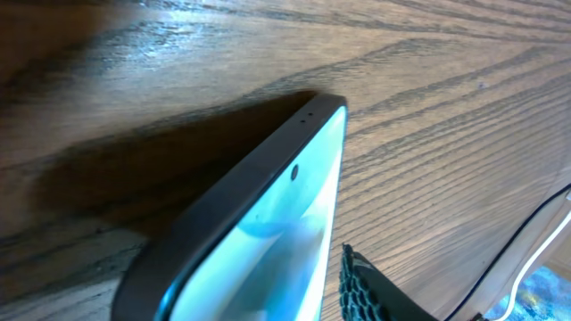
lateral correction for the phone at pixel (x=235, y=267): left: 0.9 centimetres
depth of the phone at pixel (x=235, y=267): 5.8 centimetres
